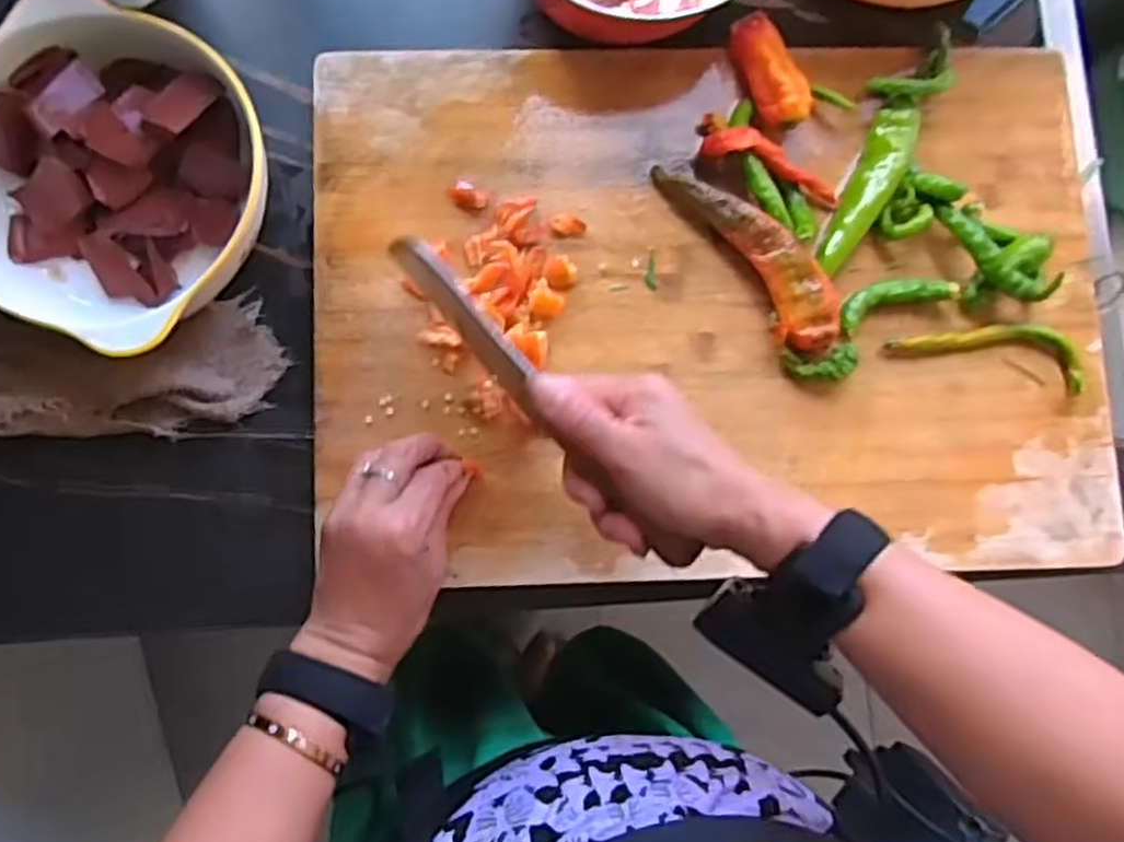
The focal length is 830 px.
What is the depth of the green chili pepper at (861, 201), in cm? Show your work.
Opposite edges: (910, 104), (831, 278)
Physical size ≈ 12.0 cm
Size in the image = sqrt((910 - 831)^2 + (278 - 104)^2) = 191 px
Depth = focal length * physical size / size in the image = 830 * 12.0 / 191 = 52.1 cm
